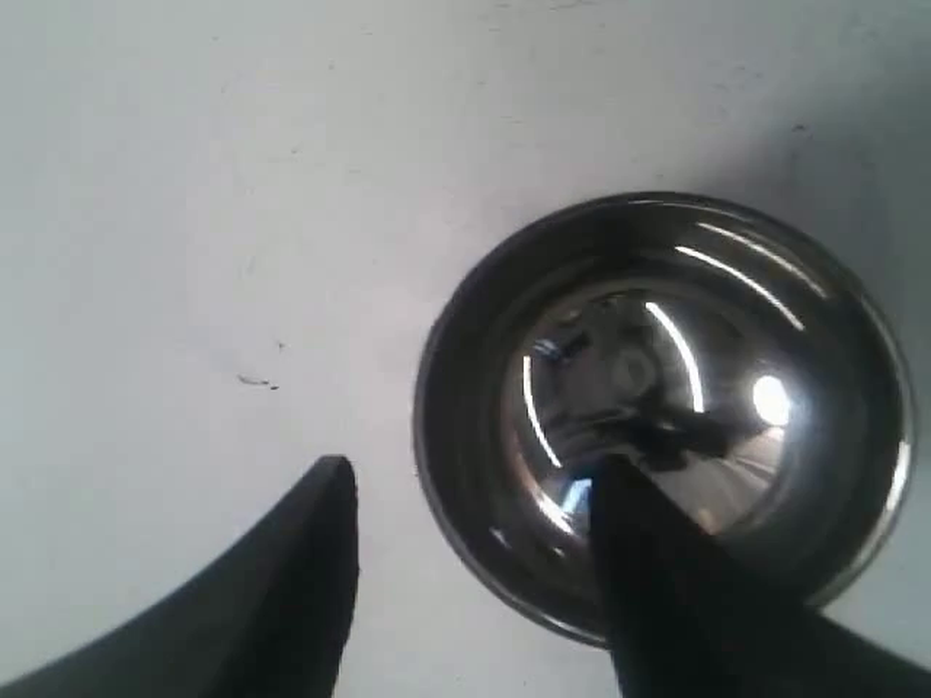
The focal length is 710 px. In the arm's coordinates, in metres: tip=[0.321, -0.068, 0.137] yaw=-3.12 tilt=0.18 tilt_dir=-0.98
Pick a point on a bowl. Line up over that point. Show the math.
Bowl: pixel (684, 336)
Where the gripper would land: (495, 380)
Error right in the picture ≈ 0.048 m
Error up in the picture ≈ 0.012 m
Picture right, in the arm's axes = (cos(yaw), sin(yaw)) = (cos(-3.12), sin(-3.12)) = (-1.000, -0.022)
Picture up, in the arm's axes = (-sin(yaw), cos(yaw)) = (0.022, -1.000)
Move = error right × picture right + error up × picture up = 0.048 × (-1.000, -0.022) + 0.012 × (0.022, -1.000) = (-0.048, -0.013) m
Target = tip + move = (0.321, -0.068) + (-0.048, -0.013) = (0.273, -0.081) m
Length of the move = √((-0.048)² + (-0.013)²) = 0.050 m
Lined up before moving (within 0.02 m)? 0.050 ≥ 0.02, so no
